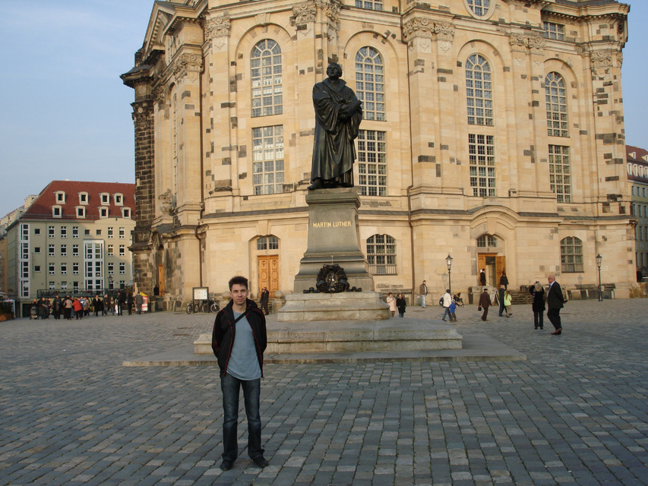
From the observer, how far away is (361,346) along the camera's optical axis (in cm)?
1241

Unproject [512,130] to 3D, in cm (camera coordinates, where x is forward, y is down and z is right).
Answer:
(4034, -742, 1247)

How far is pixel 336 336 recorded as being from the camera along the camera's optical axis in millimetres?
12494

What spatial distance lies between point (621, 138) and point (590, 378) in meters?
40.0

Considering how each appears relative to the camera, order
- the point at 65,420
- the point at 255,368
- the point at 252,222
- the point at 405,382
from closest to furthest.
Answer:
the point at 255,368 < the point at 65,420 < the point at 405,382 < the point at 252,222

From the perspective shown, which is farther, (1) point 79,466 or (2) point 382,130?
(2) point 382,130

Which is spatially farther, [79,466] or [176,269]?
[176,269]

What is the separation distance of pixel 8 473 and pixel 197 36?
130 feet

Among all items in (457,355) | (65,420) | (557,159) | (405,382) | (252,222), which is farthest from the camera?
(557,159)

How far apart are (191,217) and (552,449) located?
36848mm

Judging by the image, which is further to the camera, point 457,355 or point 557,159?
point 557,159

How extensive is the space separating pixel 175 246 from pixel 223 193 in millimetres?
7741

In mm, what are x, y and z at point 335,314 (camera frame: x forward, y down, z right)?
(14020, 1641, 262)

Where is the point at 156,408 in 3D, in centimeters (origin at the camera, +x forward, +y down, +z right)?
(824, 226, -228)

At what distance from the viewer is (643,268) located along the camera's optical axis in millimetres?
77908

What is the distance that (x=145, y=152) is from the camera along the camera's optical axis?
5234 centimetres

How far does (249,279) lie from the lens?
36.0m

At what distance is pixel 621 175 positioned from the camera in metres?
43.4

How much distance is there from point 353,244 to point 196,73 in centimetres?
3026

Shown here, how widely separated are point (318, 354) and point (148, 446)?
5983 millimetres

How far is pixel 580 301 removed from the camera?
38.9 m

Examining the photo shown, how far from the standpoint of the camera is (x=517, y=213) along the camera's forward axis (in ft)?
128

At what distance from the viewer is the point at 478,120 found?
3986cm
